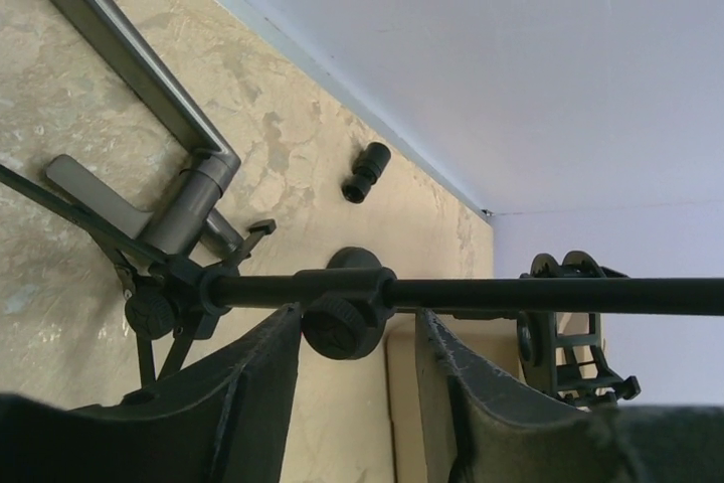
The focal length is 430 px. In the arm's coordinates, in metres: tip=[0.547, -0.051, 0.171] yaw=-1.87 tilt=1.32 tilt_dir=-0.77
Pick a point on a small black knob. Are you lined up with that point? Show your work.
Small black knob: pixel (148, 309)
Going straight down, the gripper lands at: (357, 316)
Gap right in the picture ≈ -0.012 m
Gap up in the picture ≈ 0.004 m
Picture right, in the arm's axes = (cos(yaw), sin(yaw)) = (cos(-1.87), sin(-1.87)) = (-0.295, -0.956)
Picture up, in the arm's axes = (-sin(yaw), cos(yaw)) = (0.956, -0.295)
Move = gap right · picture right + gap up · picture up = -0.012 · (-0.295, -0.956) + 0.004 · (0.956, -0.295) = (0.007, 0.010) m
New position = tip + move = (0.547, -0.051) + (0.007, 0.010) = (0.554, -0.041) m
Distance to move = √(0.007² + 0.010²) = 0.012 m
Lined up (within 0.02 m)? 0.012 < 0.02, so yes
